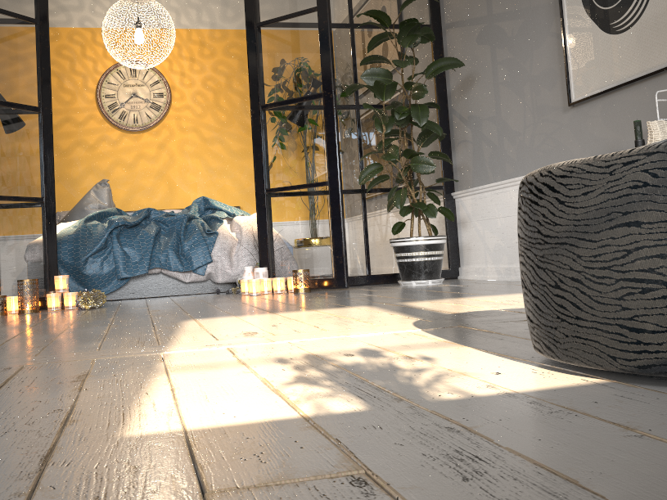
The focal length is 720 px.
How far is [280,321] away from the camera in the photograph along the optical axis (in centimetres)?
249

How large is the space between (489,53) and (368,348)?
3284 millimetres

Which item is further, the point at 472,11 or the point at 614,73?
the point at 472,11

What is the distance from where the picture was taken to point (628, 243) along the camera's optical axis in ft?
3.38

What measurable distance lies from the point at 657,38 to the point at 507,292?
1.24 meters

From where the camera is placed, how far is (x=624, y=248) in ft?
3.40

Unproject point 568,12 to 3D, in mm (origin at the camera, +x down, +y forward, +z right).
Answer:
(-1191, 3610, 1178)

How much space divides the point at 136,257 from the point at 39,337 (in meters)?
2.49

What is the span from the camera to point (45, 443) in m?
0.91

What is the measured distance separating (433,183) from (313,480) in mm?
4456

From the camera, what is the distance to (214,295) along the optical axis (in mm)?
4856

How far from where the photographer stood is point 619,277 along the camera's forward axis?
1047 mm

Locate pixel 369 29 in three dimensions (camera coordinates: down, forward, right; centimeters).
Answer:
(-153, 496, 25)

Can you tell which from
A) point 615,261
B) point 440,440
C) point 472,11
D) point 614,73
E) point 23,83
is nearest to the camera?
point 440,440

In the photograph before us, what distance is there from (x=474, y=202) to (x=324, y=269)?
112cm

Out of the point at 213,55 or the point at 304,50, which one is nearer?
the point at 304,50

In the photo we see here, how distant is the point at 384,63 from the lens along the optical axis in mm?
4978

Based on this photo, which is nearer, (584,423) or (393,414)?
(584,423)

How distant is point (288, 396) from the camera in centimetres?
113

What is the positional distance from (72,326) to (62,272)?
7.25 ft

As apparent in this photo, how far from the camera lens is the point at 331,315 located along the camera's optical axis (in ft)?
8.59

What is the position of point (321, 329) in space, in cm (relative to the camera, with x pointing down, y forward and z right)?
(23, 214, -4)

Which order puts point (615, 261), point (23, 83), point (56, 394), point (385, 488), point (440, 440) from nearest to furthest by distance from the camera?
1. point (385, 488)
2. point (440, 440)
3. point (615, 261)
4. point (56, 394)
5. point (23, 83)
